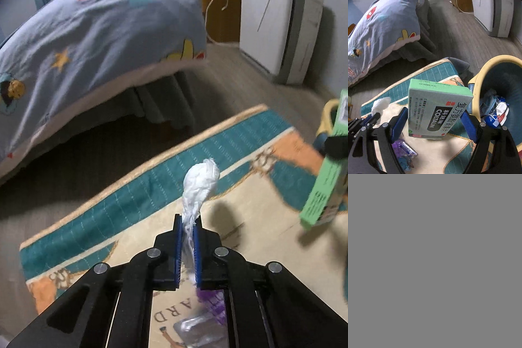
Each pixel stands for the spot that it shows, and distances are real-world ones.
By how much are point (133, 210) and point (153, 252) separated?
0.136 meters

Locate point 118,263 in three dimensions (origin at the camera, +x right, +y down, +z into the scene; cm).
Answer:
(-6.7, 10.3, 17.5)

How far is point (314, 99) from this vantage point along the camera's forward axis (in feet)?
1.925

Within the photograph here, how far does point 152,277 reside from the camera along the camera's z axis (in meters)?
0.061

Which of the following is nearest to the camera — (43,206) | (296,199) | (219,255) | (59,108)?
(219,255)

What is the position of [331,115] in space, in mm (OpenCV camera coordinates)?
(276, -108, 197)

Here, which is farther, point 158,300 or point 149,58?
point 149,58

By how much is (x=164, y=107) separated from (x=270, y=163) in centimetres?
28.9

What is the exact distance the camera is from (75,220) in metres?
0.198

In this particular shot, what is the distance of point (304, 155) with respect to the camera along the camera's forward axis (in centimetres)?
19.9

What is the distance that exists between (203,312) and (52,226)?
0.228 m

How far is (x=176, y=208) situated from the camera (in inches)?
7.79

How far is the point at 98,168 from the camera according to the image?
1.770ft

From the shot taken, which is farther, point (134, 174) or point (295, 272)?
point (134, 174)

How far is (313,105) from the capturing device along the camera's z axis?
566mm

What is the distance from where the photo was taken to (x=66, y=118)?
308 millimetres

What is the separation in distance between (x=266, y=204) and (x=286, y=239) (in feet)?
0.164

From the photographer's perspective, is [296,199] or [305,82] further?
[305,82]

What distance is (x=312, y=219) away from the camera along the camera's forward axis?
4.36 inches

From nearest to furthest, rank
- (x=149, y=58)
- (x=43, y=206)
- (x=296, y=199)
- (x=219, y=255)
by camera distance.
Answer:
(x=219, y=255), (x=296, y=199), (x=149, y=58), (x=43, y=206)

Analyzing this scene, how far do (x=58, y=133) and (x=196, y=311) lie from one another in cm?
49.5

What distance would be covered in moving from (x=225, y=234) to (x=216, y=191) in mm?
52

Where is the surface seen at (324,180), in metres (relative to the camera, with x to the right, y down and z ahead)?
(0.125, 0.005, 0.105)
